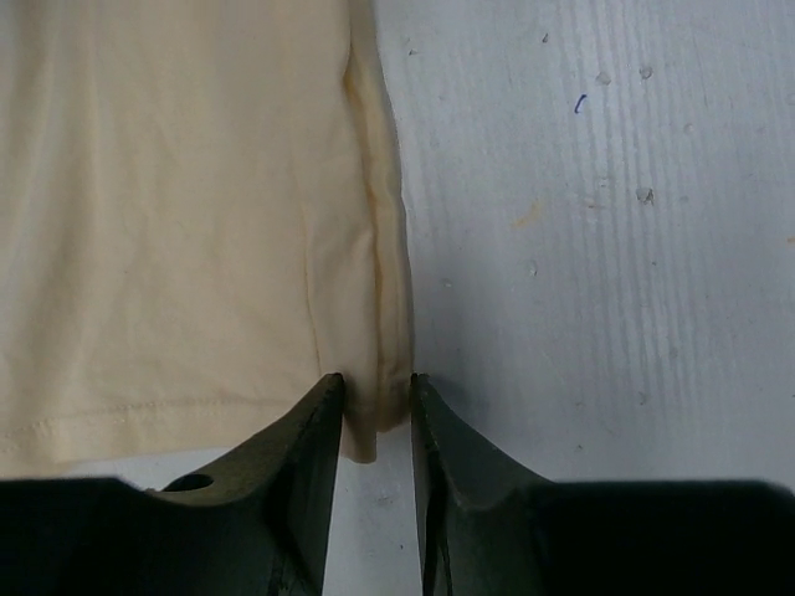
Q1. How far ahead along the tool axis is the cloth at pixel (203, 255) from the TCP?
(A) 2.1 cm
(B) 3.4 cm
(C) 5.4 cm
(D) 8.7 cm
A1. (B)

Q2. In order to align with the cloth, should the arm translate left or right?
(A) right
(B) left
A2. (B)

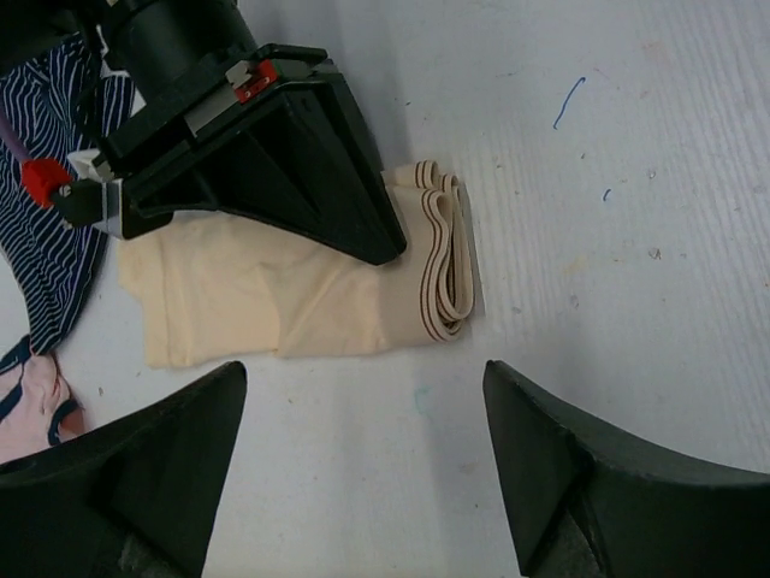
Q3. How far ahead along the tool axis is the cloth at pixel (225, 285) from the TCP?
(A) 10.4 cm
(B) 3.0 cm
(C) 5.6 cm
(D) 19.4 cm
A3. (A)

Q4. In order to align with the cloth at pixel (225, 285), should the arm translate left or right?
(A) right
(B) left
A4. (B)

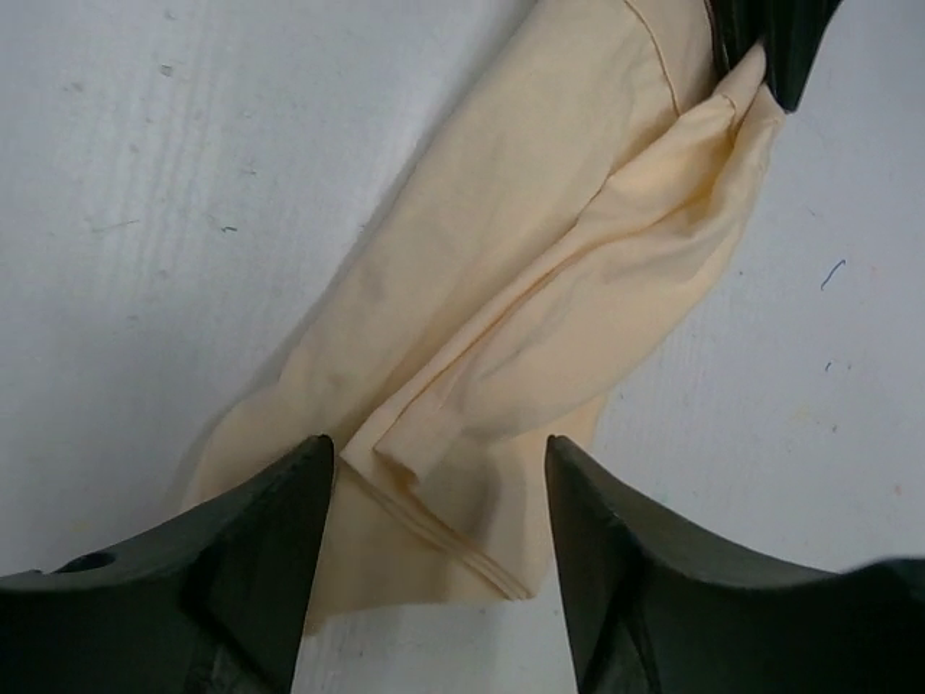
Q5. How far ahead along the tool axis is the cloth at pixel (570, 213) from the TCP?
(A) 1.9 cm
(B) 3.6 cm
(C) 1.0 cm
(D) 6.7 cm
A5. (D)

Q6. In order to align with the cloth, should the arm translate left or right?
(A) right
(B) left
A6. (A)

